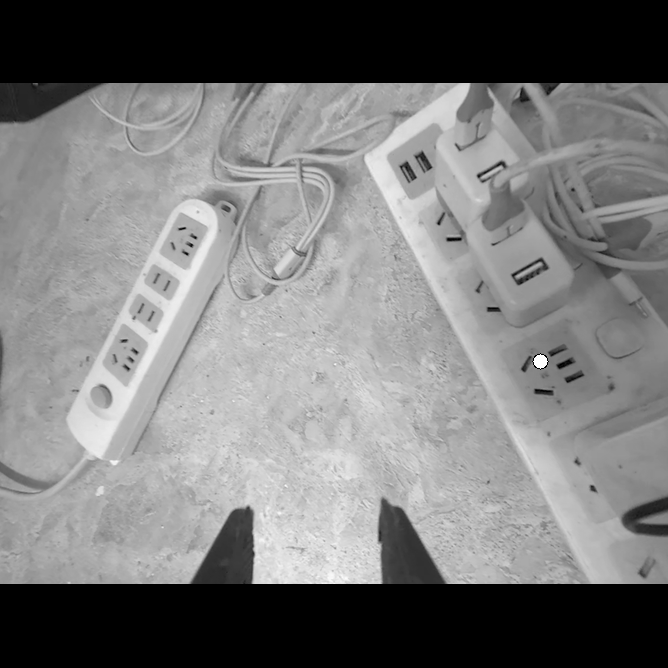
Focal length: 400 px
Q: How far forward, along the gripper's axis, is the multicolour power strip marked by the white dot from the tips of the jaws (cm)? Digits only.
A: 9.6
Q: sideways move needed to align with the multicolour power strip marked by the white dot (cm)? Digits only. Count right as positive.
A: 10.9
